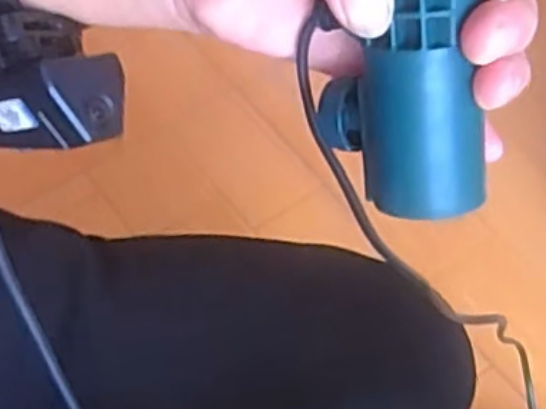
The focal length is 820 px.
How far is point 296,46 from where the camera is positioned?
271mm

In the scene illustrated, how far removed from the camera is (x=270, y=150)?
3.005 ft

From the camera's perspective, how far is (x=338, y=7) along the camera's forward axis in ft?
0.75

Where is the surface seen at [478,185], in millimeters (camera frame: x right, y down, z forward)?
(63, -6, 246)

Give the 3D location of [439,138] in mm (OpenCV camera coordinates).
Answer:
(48, -19, 234)

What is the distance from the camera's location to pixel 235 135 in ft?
3.02

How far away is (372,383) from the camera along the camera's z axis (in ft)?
1.41

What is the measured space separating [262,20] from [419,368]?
0.24 metres

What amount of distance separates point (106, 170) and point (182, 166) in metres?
0.08

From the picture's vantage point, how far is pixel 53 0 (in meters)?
0.30

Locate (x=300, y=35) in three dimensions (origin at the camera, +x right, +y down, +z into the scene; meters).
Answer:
(0.010, -0.054, 0.269)

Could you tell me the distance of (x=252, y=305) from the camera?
1.443 ft

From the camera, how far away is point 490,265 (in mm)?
794

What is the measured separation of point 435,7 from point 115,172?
728 mm

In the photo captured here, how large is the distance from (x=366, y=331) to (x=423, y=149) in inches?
8.63

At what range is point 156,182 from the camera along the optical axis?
92.1 centimetres
